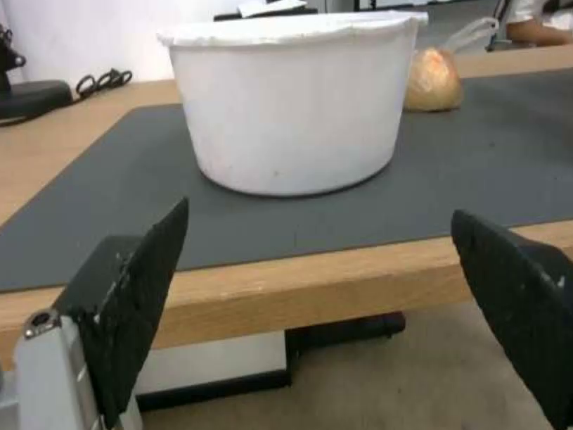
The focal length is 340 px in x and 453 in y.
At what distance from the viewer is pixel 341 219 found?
25.9 centimetres

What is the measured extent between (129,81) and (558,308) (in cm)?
85.9

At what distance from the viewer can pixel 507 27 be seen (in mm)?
1889

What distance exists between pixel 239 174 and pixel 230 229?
38 millimetres

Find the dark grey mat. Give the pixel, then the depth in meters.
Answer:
[517, 155], 0.326 meters

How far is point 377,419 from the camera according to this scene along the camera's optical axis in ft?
3.33

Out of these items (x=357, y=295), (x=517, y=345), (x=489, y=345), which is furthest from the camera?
(x=489, y=345)

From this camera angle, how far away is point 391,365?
3.780 feet

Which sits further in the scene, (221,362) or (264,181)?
(221,362)

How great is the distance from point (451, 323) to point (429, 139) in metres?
1.09

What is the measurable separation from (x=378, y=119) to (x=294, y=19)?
0.670ft

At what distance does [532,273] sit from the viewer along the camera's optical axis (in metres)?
0.09

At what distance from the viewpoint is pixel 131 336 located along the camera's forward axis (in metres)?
0.10

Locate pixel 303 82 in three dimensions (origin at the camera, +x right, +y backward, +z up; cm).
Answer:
(1.2, -23.5, 6.8)

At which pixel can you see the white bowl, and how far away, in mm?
(293,107), 242 mm

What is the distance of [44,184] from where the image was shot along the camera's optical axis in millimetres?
343

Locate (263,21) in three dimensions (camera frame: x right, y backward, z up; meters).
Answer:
(-0.028, -0.418, 0.177)

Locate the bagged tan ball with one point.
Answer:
[432, 79]

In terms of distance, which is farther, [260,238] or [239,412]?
[239,412]

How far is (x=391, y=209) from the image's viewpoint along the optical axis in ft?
0.87
